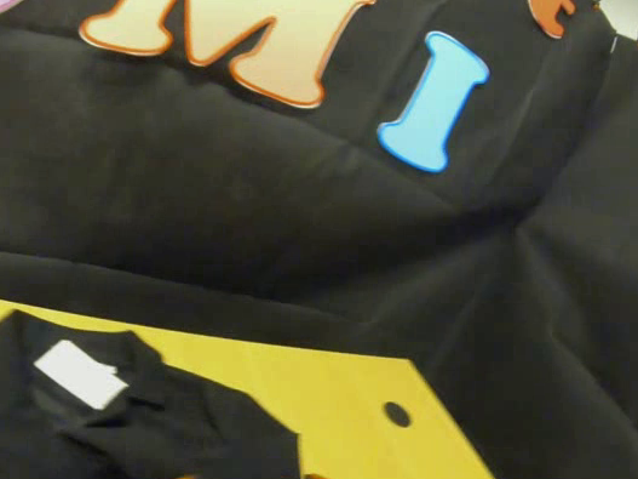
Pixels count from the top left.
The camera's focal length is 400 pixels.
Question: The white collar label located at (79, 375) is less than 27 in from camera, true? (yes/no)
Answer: Yes

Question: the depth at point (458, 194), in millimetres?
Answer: 710

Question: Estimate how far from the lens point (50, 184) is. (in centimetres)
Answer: 41.6

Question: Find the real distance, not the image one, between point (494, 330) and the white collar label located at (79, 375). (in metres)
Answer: 0.735

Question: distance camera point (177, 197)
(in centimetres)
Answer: 51.6

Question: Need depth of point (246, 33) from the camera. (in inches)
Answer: 17.2

